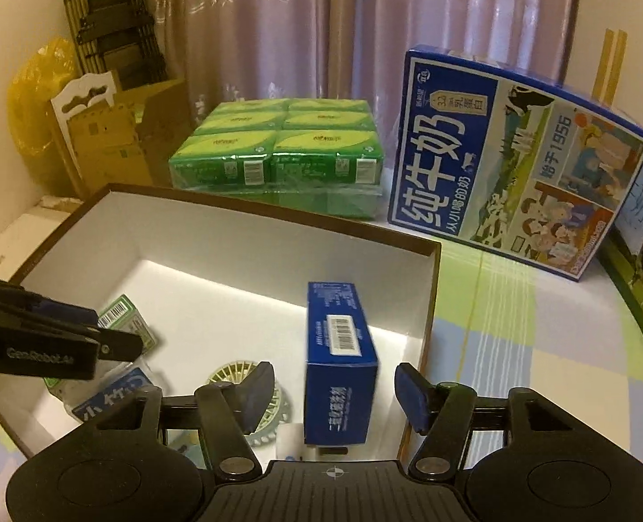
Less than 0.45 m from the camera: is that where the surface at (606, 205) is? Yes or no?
Yes.
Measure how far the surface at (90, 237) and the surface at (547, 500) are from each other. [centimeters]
Close to 40.2 cm.
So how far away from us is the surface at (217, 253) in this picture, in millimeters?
The surface at (217, 253) sits about 322 mm away.
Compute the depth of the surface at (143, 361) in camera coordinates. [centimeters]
About 23.9 cm from the camera.
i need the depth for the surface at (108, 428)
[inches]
About 2.5 in from the camera.
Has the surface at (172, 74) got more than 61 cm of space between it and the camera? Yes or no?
Yes.
